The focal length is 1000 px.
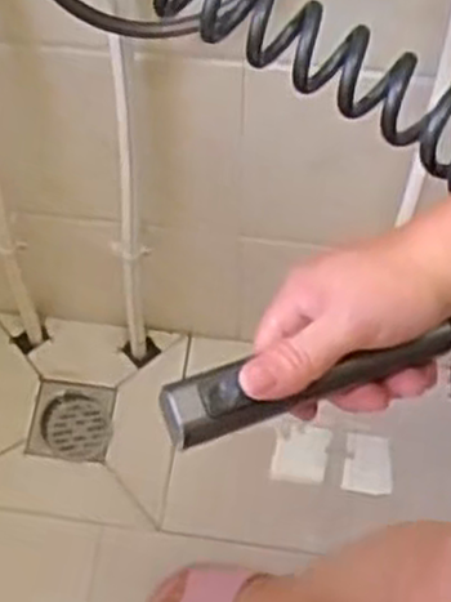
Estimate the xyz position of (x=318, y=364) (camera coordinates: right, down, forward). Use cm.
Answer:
(4.1, 2.7, 45.0)

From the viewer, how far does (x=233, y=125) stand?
99.3 centimetres

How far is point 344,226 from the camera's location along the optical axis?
1134mm

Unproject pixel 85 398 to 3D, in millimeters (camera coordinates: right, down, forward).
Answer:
(-190, 131, 1366)

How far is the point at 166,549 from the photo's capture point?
4.163 ft

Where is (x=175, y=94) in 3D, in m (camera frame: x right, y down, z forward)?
(-0.048, -0.200, 0.952)

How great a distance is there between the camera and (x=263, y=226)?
113.8cm

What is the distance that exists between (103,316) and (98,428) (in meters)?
0.15

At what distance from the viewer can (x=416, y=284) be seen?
0.44 m

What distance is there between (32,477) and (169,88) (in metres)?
0.60

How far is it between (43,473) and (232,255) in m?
0.39

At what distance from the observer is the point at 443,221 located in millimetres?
443

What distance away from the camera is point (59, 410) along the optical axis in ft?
4.45

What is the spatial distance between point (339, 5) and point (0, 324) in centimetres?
77.5

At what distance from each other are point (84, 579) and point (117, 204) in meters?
0.47

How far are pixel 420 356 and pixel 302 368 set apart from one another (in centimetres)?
7.6

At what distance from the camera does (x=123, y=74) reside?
93.1 centimetres

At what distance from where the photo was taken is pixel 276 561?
4.107 ft
